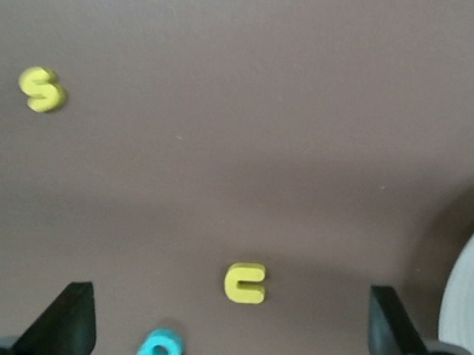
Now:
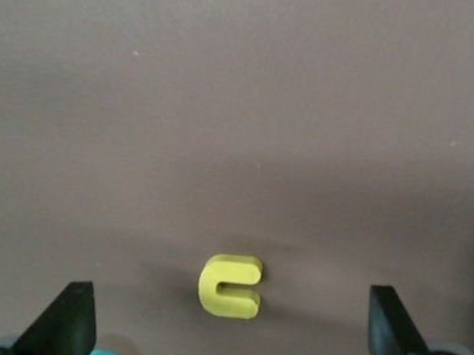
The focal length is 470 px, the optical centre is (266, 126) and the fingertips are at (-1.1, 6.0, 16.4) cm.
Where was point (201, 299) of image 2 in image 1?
[226, 292]
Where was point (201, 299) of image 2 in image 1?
[226, 292]
